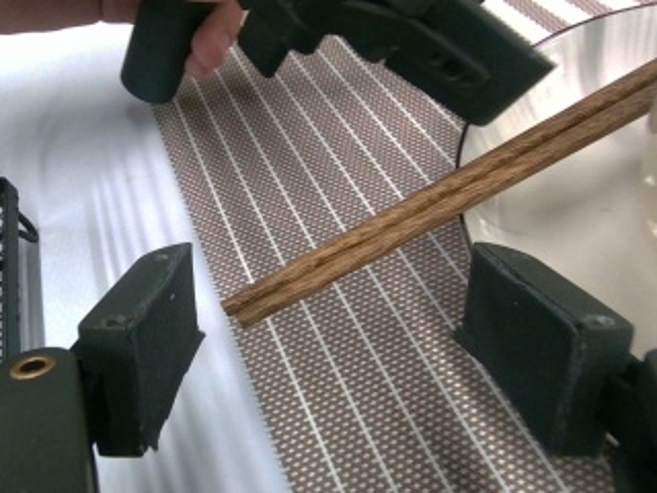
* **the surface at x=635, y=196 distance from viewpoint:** 15 centimetres.
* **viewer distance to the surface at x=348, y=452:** 12 centimetres.
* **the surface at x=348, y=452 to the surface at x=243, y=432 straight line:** 3 centimetres.
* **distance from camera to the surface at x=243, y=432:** 13 centimetres.
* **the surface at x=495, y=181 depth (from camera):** 12 centimetres.
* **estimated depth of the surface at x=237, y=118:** 21 centimetres.
